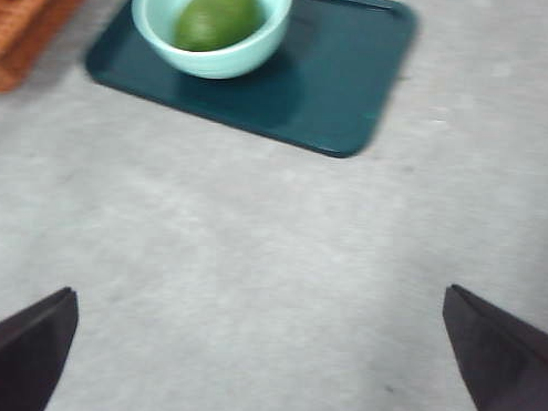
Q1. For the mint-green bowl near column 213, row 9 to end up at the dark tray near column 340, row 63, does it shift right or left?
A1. right

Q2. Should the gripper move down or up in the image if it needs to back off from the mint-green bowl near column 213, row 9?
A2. down

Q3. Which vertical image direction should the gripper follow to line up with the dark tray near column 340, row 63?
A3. up

